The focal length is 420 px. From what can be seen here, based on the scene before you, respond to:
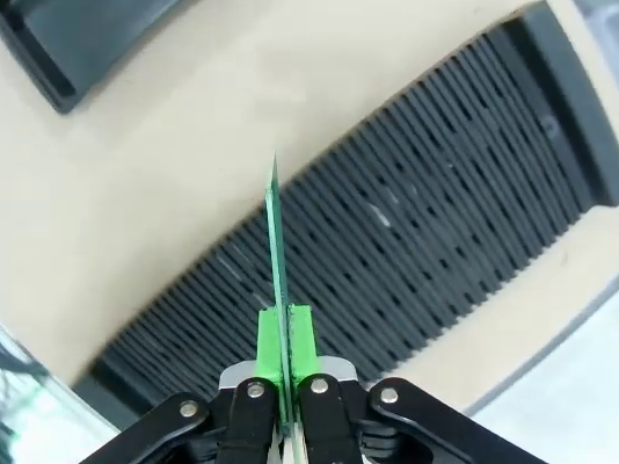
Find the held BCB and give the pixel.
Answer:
(276, 244)

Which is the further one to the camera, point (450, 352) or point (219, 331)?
point (450, 352)

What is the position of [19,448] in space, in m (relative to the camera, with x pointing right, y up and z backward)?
(-0.440, -0.329, -0.467)

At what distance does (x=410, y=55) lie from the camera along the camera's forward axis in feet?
0.932

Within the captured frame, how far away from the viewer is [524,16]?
235mm

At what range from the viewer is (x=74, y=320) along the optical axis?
33.1 centimetres

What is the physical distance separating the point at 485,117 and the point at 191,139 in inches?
8.47

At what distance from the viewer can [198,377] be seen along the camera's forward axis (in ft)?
1.093

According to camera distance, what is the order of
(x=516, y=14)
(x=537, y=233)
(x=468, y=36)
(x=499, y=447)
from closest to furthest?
(x=499, y=447) < (x=516, y=14) < (x=468, y=36) < (x=537, y=233)

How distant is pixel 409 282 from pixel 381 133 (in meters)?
0.117

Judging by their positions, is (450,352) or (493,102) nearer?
(493,102)

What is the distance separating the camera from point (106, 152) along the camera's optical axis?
29.1 cm

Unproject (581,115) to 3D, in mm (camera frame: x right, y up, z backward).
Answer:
(202, 86, -258)

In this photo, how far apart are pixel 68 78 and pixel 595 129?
1.319ft

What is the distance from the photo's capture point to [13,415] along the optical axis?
509mm

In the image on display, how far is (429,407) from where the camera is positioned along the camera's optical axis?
0.095 m

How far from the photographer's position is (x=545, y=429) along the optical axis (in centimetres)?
107.6

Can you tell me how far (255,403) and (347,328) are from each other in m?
0.235
